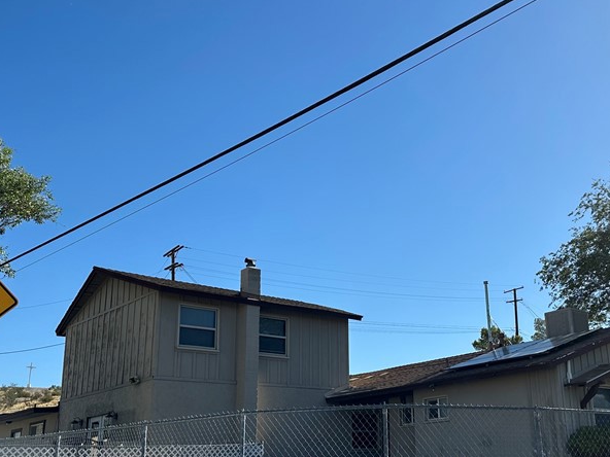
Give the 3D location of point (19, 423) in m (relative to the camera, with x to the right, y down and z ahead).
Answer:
(-10.74, 7.45, 27.59)

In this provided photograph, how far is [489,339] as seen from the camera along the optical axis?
133ft

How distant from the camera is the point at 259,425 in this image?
61.8 ft

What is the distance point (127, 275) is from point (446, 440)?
9667 millimetres

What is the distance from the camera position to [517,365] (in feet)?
52.0

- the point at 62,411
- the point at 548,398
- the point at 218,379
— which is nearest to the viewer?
the point at 548,398

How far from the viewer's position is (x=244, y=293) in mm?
19871

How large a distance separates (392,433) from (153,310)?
6974 millimetres

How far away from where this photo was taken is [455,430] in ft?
54.8

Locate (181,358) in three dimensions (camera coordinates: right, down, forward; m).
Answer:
(-3.12, 3.37, 18.32)

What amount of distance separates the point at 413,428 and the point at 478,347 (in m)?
27.2

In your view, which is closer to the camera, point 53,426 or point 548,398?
point 548,398

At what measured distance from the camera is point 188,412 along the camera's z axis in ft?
59.2

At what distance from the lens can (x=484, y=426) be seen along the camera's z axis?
1637cm

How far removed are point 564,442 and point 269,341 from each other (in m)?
8.49

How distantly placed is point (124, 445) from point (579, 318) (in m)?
13.1

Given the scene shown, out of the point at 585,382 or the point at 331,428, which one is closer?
the point at 585,382

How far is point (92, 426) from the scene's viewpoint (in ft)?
66.4

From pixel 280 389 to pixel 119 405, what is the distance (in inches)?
169

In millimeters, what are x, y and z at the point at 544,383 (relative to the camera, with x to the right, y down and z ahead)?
(5616, 3642, 15778)

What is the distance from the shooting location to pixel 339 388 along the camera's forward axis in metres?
20.8

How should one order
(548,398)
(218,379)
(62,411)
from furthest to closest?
(62,411)
(218,379)
(548,398)
